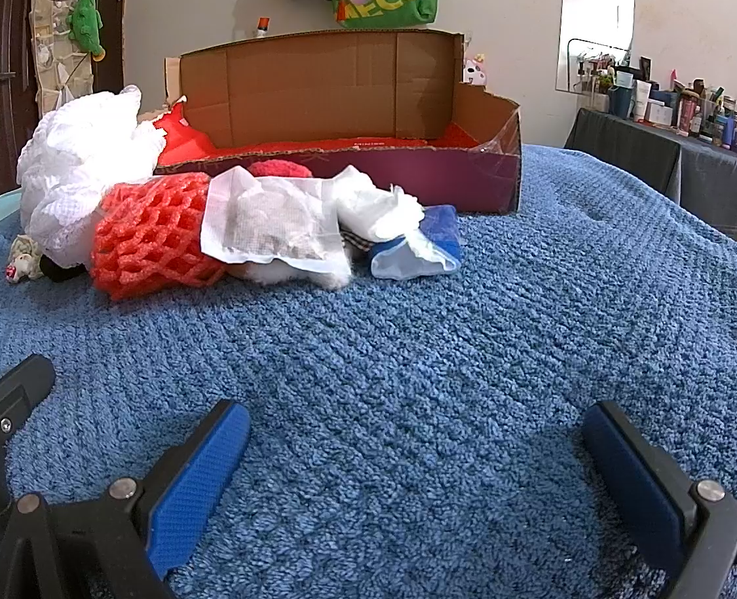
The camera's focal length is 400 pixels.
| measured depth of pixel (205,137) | 462 millimeters |
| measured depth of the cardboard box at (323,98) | 442 millimeters |
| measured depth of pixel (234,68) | 421 millimeters |
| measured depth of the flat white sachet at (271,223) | 163 millimeters |
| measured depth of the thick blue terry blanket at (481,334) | 141 millimeters |
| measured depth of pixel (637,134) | 795 millimeters |
